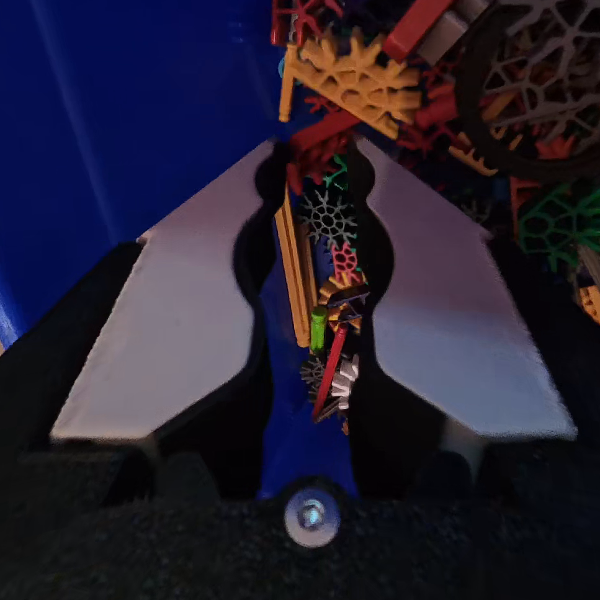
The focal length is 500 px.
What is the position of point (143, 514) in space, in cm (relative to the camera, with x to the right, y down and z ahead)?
(-1.6, 2.1, 5.8)

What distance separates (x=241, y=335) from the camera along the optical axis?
79 millimetres

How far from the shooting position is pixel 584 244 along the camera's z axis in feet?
0.437

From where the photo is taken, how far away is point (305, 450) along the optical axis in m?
0.227

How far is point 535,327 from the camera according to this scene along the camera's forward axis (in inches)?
3.08

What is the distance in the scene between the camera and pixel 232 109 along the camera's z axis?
0.129m

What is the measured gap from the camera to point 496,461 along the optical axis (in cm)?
6.5

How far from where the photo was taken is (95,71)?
8.9 cm

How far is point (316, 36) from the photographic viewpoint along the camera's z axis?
0.124 meters

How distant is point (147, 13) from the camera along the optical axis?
0.094 metres
